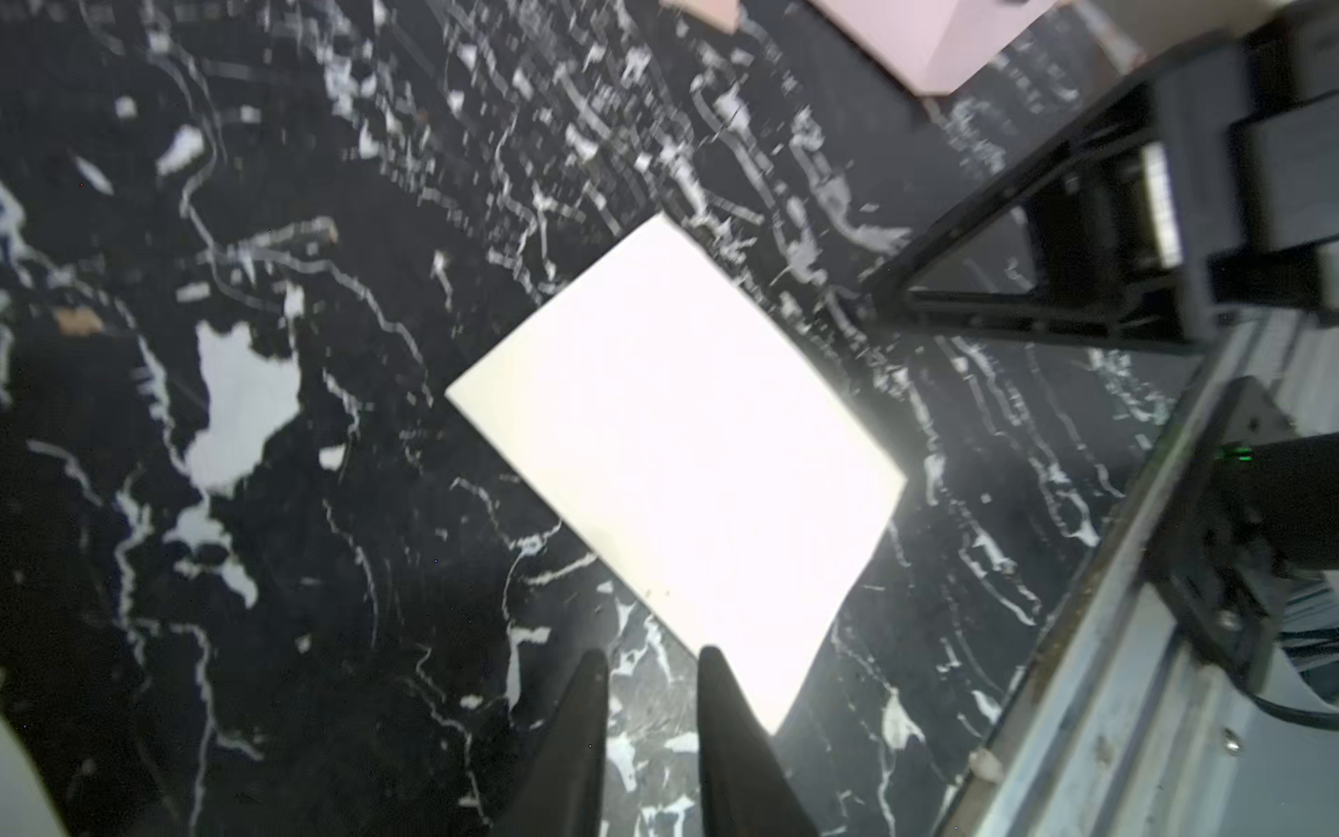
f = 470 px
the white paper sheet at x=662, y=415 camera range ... 16.2 cm
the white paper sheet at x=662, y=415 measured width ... 14.2 cm
